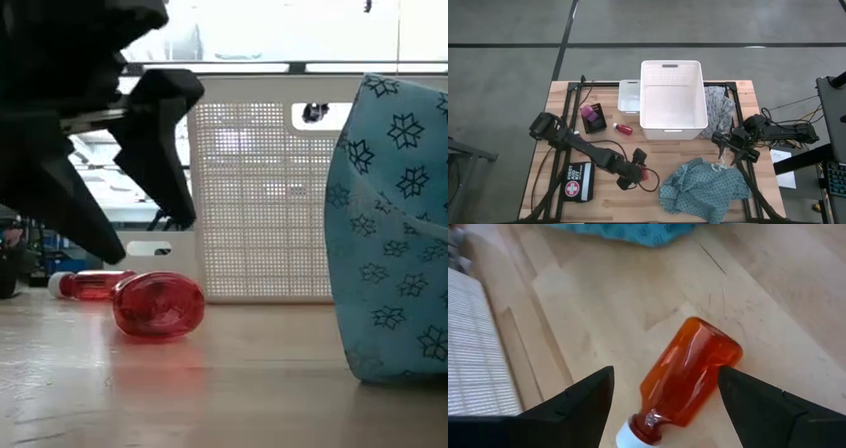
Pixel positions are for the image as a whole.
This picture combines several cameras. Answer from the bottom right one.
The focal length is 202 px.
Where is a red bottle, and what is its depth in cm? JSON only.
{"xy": [687, 376], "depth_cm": 12.9}
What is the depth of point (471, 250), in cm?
31.2
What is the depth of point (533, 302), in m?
0.243
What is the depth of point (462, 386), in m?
0.183
